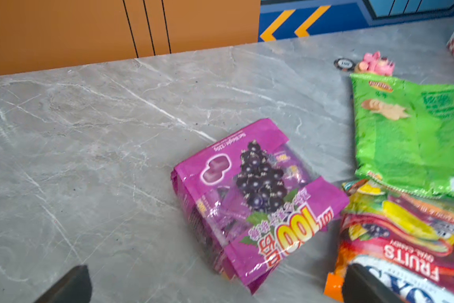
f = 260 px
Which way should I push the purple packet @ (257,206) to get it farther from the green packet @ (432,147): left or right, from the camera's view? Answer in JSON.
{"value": "left"}
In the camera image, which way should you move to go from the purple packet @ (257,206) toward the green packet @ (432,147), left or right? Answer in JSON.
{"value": "right"}
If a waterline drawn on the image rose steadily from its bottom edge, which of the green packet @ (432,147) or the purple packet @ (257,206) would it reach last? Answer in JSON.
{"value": "the green packet"}
